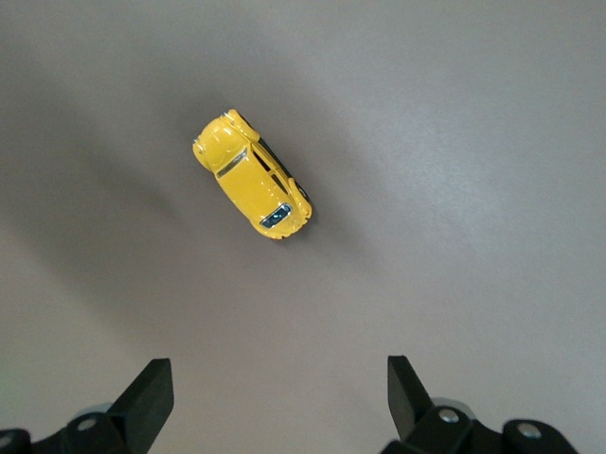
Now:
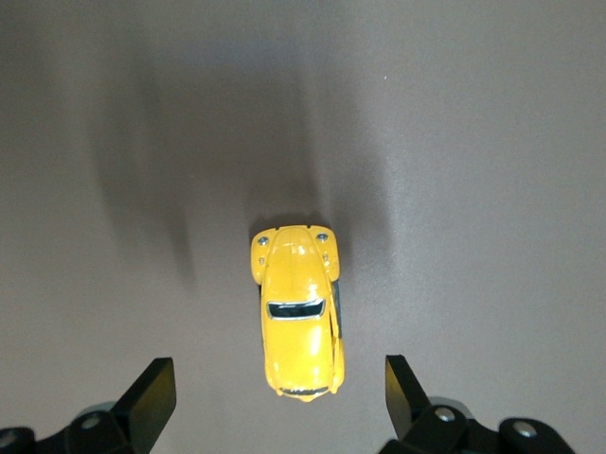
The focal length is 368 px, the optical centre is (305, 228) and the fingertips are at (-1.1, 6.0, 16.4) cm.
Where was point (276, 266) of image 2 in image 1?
[208, 147]
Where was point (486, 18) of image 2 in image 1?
out of view
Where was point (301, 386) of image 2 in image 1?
[269, 209]
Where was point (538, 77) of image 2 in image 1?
out of view
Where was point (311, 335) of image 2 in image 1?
[249, 171]
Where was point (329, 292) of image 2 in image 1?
[248, 143]
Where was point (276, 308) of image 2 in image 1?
[221, 171]
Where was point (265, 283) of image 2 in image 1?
[208, 163]
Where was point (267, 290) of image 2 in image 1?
[211, 166]
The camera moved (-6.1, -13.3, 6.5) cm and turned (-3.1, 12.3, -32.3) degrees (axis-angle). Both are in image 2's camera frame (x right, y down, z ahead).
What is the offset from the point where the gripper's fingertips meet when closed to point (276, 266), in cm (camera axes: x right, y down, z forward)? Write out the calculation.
In image 1: (208, 147)
Lens distortion: small
Corrected for the turn = (208, 147) rotated by (3.1, -12.3, 32.3) degrees = (191, 55)
Shift in y = 55 - 266 = -211 px
Pixels from centre = 55 - 228 = -173 px
Depth = (focal length * move down - pixels from centre * move ahead) / shift = (368 * (-13.3) - (-173) * 6.5) / (-211) = (-4894.4 - (-1124.5)) / (-211) = -3769.9 / (-211) = 17.9 cm
Right of the camera = (x - centre x) * depth / focal length = (276 - 305) * 17.9 / 368 = -1.4 cm
Down from the camera = (y - centre y) * depth / focal length = (266 - 228) * 17.9 / 368 = 1.8 cm
Offset = (right, down, depth) - fingertips = (-1.4, 1.8, 17.9) - (-1.1, 6.0, 16.4) = (-0.3, -4.2, 1.5) cm
If I closed now, would that point be between the fingertips? no
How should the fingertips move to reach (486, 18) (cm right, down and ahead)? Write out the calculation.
In image 1: out of view, so can't triangulate
Depth by eye ≈ 17.9 cm
Right of the camera ≈ 8.9 cm
Down from the camera ≈ -10.4 cm
Offset = (right, down, depth) - fingertips = (8.9, -10.4, 17.9) - (-1.1, 6.0, 16.4) = (10.0, -16.4, 1.5) cm
If I closed now, would that point be between the fingertips? no
